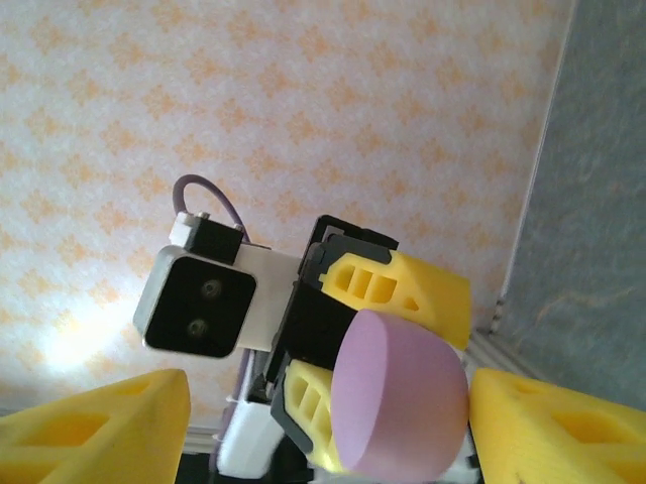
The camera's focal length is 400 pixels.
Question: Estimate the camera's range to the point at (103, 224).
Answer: Relative to the camera, the point at (103, 224) sits at a depth of 702 mm.

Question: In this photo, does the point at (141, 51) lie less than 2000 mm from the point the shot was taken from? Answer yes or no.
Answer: yes

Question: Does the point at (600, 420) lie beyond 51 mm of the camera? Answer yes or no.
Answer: yes

